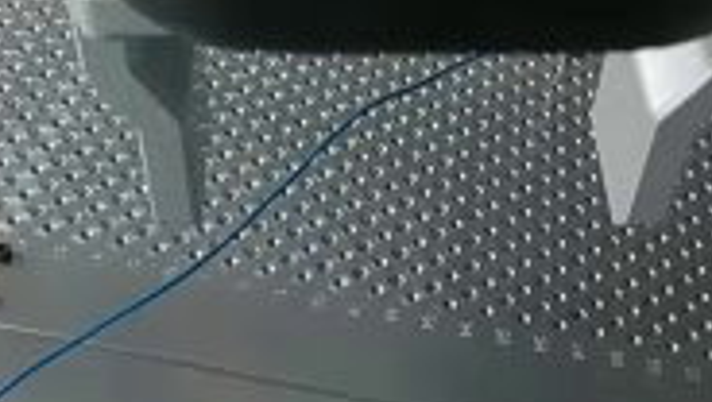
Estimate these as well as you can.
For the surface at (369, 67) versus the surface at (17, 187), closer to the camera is the surface at (17, 187).
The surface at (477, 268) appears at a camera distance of 65.6 centimeters.
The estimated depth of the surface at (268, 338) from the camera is 60.0 centimeters.
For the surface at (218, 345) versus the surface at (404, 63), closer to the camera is the surface at (218, 345).
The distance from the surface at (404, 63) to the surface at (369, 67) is 2.4 centimeters.
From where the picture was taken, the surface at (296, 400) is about 57.6 centimeters away.
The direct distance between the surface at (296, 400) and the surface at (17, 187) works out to 20.1 centimeters.
